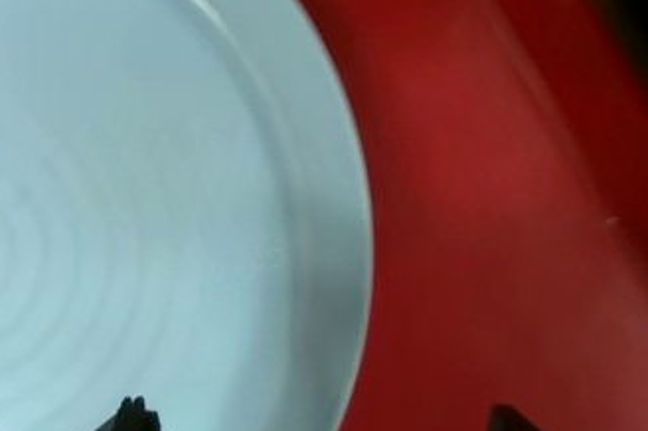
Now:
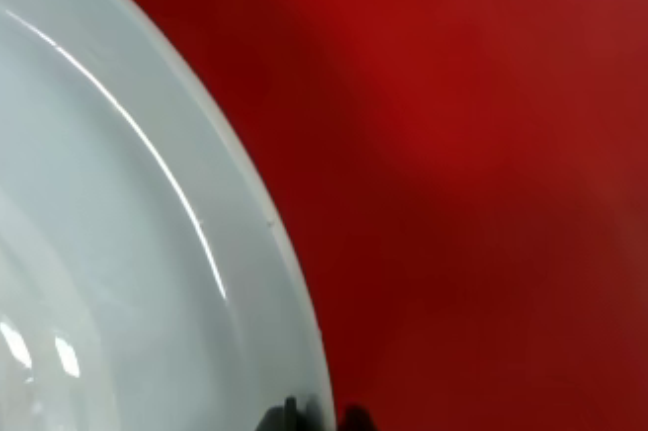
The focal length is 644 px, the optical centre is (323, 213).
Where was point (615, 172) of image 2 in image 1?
[494, 328]
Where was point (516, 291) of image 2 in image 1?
[432, 417]
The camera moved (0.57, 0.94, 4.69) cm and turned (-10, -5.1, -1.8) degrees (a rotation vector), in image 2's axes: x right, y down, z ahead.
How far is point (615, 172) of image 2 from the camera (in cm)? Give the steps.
Same point in image 1: (494, 328)
Lens distortion: small
With the camera's turn undone = (494, 328) rotated by (10, 5.1, 1.8) degrees = (552, 222)
Parallax in x = 552 - 615 = -63 px
Pixels from centre = 552 - 323 = 229 px
Depth = (focal length * move right - pixels from centre * move ahead) / parallax = (644 * 0.57 - 229 * 4.69) / (-63) = (367.08 - 1074.01) / (-63) = -706.93 / (-63) = 11.2 cm
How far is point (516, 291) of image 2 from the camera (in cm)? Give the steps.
Same point in image 1: (432, 417)
Lens distortion: small
With the camera's turn undone = (432, 417) rotated by (10, 5.1, 1.8) degrees = (482, 305)
Parallax in x = 482 - 516 = -34 px
Pixels from centre = 482 - 323 = 159 px
Depth = (focal length * move right - pixels from centre * move ahead) / parallax = (644 * 0.57 - 159 * 4.69) / (-34) = (367.08 - 745.71) / (-34) = -378.63 / (-34) = 11.1 cm
